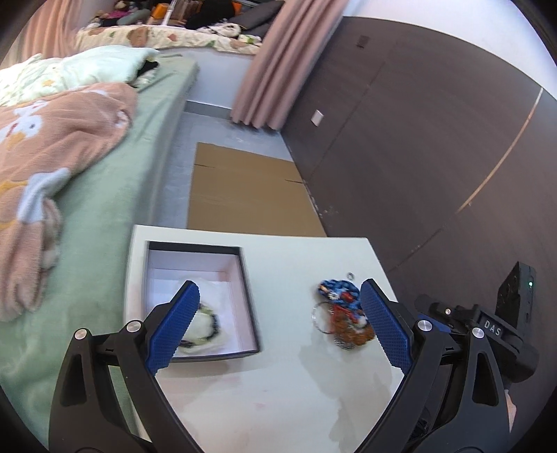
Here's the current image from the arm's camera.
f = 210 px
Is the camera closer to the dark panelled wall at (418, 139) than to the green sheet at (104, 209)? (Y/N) N
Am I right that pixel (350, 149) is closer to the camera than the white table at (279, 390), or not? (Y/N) N
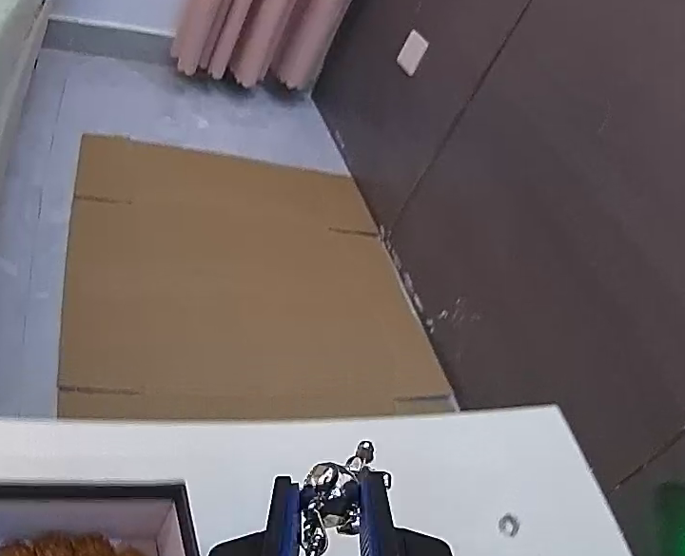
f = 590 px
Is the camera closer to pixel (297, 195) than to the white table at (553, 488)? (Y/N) N
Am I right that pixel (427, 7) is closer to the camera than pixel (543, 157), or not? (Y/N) N
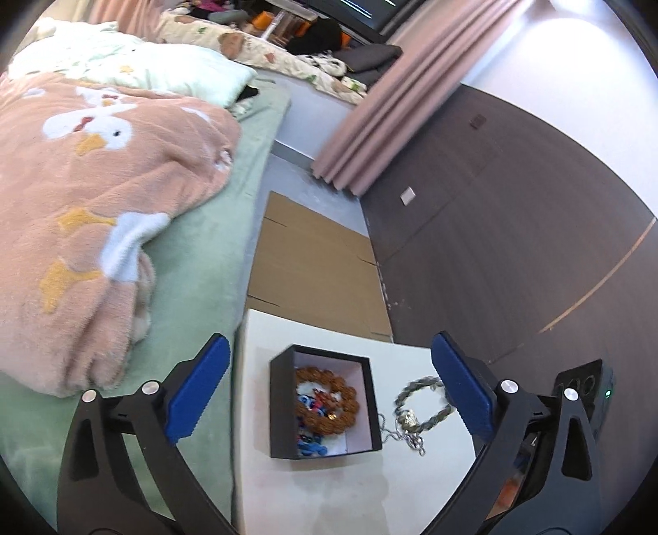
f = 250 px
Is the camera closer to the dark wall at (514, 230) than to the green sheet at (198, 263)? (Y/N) N
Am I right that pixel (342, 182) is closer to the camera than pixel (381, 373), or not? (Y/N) N
